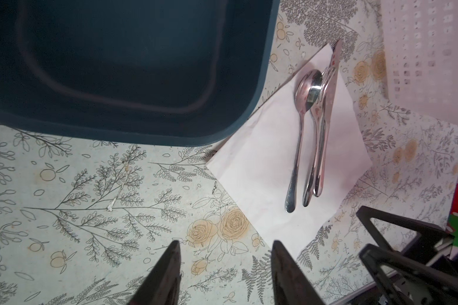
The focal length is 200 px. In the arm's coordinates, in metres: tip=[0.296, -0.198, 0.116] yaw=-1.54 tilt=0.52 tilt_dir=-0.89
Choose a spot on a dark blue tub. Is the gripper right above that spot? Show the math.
Dark blue tub: pixel (135, 44)
Where the gripper would land: (178, 177)
Gap right in the image ~ -0.031 m
Gap up in the image ~ 0.108 m
Image right, in the arm's axes = (cos(yaw), sin(yaw)) = (cos(-1.54), sin(-1.54)) = (0.031, -1.000)
Image up, in the arm's axes = (-sin(yaw), cos(yaw)) = (1.000, 0.031)
Move = gap right * image right + gap up * image up = -0.031 * (0.031, -1.000) + 0.108 * (1.000, 0.031) = (0.107, 0.034) m
Target = tip + move = (0.296, -0.198) + (0.107, 0.034) = (0.403, -0.164) m
Distance to move = sqrt(0.107**2 + 0.034**2) = 0.112 m
Lined up (within 0.02 m)? 0.112 >= 0.02, so no
